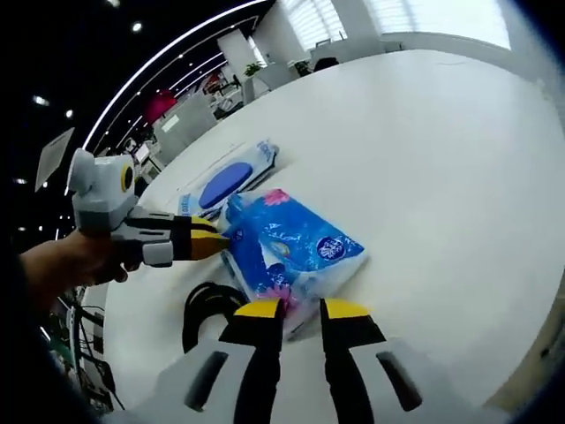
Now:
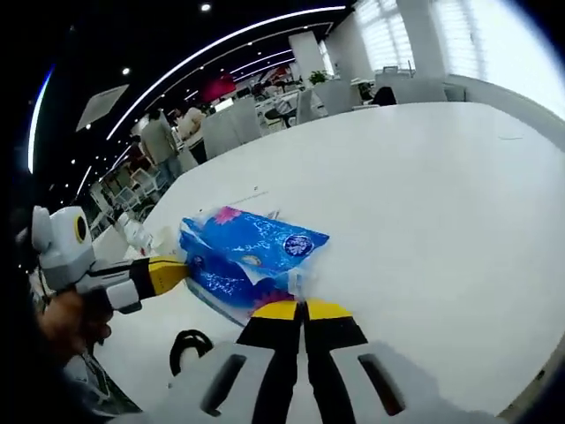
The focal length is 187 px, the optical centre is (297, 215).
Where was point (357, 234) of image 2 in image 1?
[356, 125]
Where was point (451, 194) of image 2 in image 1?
[417, 92]
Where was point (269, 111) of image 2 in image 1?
[215, 111]
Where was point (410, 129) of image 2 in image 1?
[360, 71]
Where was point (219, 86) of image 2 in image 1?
[161, 102]
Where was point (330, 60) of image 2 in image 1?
[261, 53]
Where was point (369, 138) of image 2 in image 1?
[326, 84]
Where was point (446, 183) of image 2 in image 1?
[408, 88]
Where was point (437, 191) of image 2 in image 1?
[404, 92]
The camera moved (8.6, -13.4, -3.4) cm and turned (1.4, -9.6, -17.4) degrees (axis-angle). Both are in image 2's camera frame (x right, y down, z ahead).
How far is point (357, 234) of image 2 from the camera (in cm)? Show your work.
Match in image 1: (356, 125)
Lens distortion: too large to triangulate
Estimated depth ≈ 29.4 cm
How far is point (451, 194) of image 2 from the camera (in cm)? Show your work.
Match in image 1: (417, 92)
Lens distortion: too large to triangulate
Estimated depth ≈ 27.7 cm
